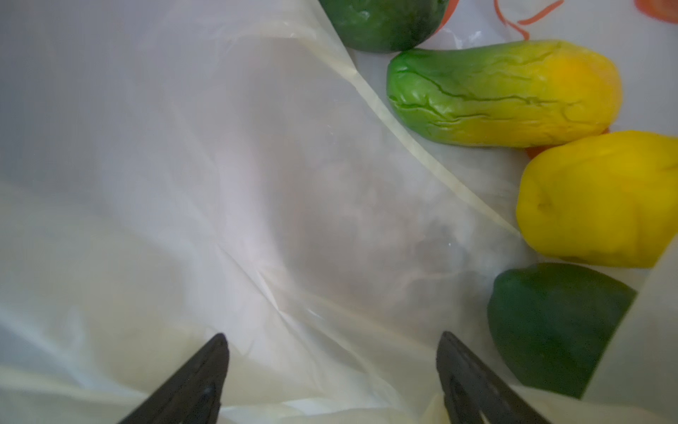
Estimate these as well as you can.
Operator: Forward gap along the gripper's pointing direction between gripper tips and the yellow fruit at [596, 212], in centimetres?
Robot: Roughly 3.9 cm
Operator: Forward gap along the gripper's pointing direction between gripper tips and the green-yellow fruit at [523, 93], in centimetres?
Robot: Roughly 7.8 cm
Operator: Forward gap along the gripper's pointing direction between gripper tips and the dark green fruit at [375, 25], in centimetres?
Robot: Roughly 10.7 cm
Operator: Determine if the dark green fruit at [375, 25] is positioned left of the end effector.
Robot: No
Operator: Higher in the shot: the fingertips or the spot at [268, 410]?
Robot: The fingertips
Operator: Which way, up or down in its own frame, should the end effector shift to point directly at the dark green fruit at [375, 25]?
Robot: Up
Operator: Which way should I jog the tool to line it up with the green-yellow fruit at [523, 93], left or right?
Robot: Right
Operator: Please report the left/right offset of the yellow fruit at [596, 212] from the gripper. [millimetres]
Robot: Right 130 mm
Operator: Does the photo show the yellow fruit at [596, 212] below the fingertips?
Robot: No
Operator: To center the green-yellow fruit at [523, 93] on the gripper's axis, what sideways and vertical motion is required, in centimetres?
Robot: Right 10.4 cm, up 8.2 cm
